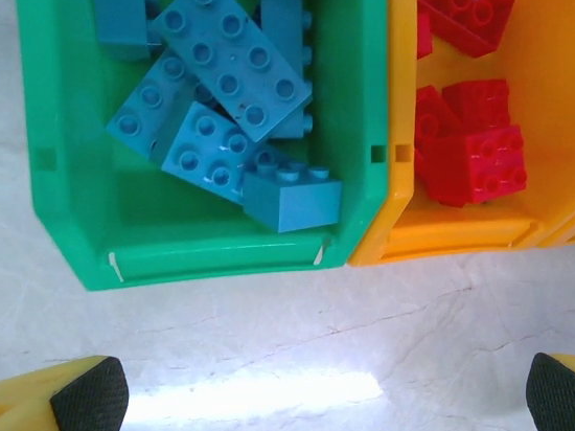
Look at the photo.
Query: Which of the two, the blue lego near (226, 50) or the blue brick near (125, 0), is closer to the gripper's fingertips right now?
Result: blue lego
Query: Can you tell me whether the red lego near (426, 40) is within 10 centimeters of the gripper's fingertips in a straight line?
Result: nope
